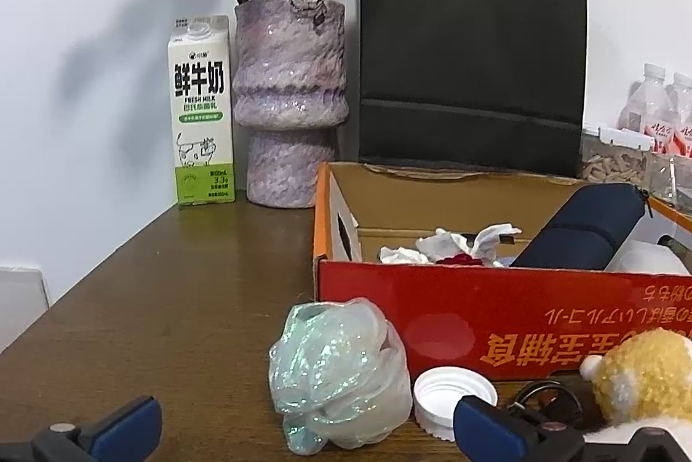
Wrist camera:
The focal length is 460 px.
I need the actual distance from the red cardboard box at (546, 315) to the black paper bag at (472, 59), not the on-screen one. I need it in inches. That's roughly 13.6 in.
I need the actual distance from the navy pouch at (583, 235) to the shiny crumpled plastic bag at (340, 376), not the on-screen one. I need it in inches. That's roughly 8.5 in.
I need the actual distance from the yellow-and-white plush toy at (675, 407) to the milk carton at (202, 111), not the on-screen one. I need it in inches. That's roughly 20.9 in.
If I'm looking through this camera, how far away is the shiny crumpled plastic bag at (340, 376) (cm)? I'd say 17.7 cm.
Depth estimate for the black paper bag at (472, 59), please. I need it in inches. About 17.1 in from the camera.
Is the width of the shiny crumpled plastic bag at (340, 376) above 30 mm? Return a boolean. True
